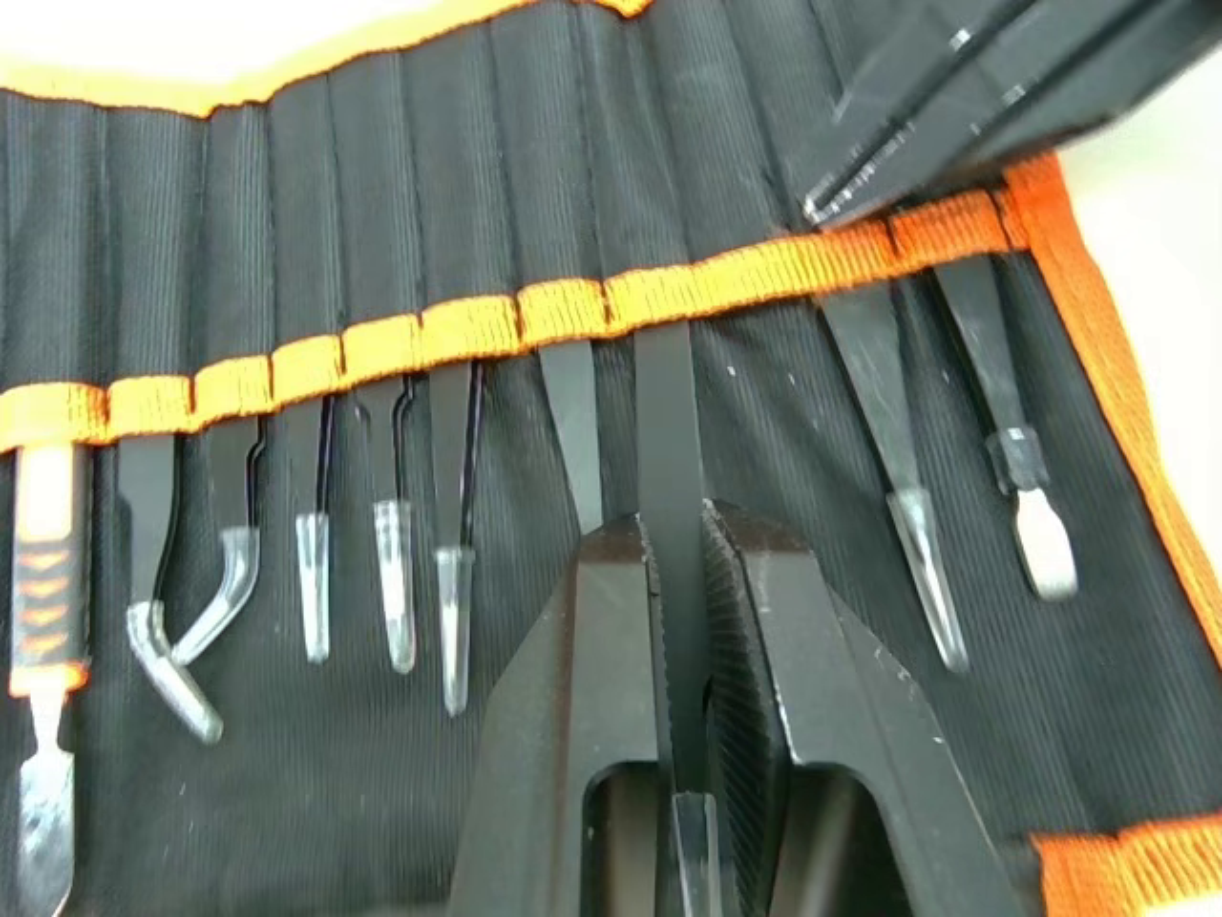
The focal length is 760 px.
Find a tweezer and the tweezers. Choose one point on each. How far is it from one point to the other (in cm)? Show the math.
Tweezer: at (663, 409), depth: about 11.7 cm
Tweezers: at (909, 486), depth: about 10.7 cm
Difference in the image plane: about 3.6 cm
Depth difference = 11.7 - 10.7 = 1.0 cm
Total distance = sqrt(difference in the image plane^2 + depth difference^2) = sqrt(3.6^2 + 1.0^2) = 3.7 cm
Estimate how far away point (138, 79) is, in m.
0.152
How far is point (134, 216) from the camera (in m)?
0.142
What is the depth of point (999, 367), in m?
0.110
